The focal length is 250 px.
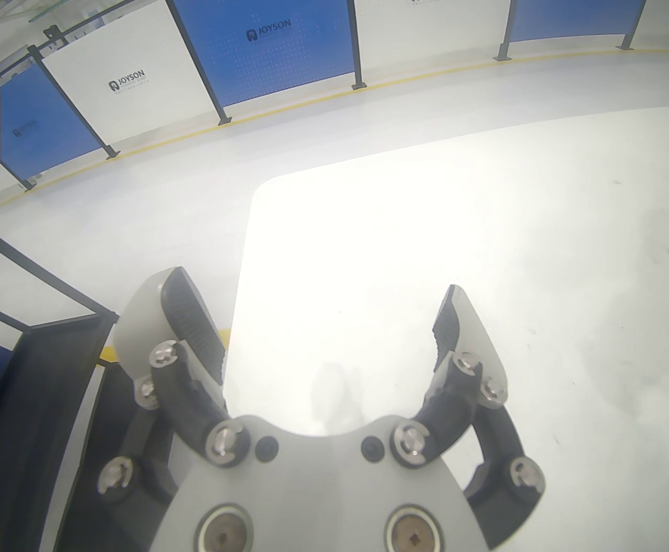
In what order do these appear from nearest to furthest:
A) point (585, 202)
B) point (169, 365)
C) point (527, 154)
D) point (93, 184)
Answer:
point (169, 365) → point (585, 202) → point (527, 154) → point (93, 184)

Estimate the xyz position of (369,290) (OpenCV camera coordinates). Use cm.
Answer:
(5.2, 1.7, 29.1)

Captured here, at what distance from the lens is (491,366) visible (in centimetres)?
8.6

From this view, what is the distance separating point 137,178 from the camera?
2358 millimetres

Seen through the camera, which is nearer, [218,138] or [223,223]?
[223,223]

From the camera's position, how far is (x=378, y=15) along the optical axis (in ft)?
6.716

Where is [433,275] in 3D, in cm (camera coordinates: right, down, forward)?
(12.4, 0.0, 28.4)

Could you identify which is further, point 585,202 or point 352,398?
point 585,202

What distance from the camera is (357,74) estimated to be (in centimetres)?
237.8

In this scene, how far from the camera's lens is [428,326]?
9.89 inches

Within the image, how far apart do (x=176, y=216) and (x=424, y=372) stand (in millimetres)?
2087

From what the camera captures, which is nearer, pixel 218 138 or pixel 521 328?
pixel 521 328

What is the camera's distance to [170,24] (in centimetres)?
195.5

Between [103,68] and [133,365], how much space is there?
11.644 feet

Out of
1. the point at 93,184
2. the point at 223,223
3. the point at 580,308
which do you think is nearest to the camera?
the point at 580,308

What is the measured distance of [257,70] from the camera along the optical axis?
7.581 feet

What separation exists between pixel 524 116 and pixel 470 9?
4.294 ft

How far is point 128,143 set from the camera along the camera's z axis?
2820 mm

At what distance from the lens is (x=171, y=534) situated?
4.6 cm

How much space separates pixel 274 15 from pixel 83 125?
2410 mm

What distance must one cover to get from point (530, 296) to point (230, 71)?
306.0 centimetres

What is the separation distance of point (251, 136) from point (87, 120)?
1981 millimetres

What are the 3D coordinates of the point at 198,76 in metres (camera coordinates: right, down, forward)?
(-1.223, -1.938, 2.312)
